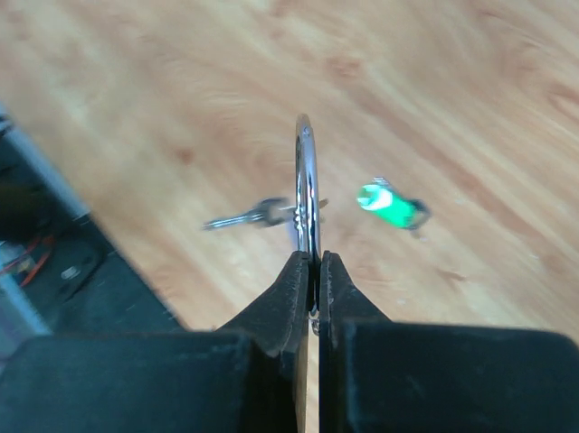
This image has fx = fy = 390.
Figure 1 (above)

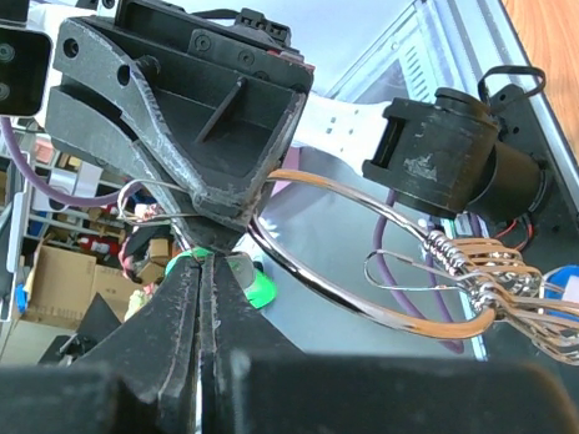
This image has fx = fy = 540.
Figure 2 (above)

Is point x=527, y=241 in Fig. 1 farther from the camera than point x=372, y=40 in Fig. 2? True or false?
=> false
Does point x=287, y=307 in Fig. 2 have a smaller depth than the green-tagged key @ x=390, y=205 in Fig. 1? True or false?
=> false
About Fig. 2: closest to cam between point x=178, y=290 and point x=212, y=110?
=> point x=178, y=290
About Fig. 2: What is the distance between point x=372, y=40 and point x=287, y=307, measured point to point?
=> 38.2 cm
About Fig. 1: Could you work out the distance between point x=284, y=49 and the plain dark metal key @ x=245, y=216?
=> 15.6 cm
